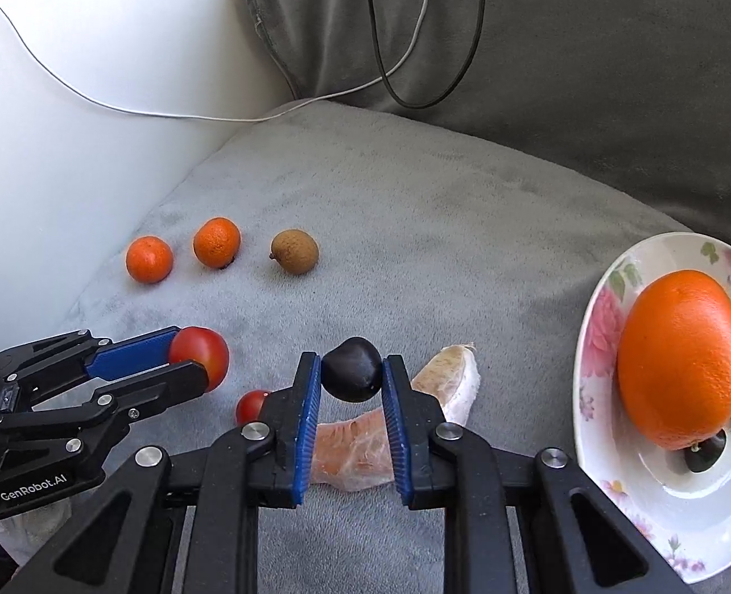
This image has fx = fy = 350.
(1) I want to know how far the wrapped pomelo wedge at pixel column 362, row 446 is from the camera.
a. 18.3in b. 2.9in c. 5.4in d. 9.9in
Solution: c
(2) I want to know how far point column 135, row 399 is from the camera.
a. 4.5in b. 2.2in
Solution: a
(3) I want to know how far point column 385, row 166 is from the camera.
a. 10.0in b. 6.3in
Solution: a
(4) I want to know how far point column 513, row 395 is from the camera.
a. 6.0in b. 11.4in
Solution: a
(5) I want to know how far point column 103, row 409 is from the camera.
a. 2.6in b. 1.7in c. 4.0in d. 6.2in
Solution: c
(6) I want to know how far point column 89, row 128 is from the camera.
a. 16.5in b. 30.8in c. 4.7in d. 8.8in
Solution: d
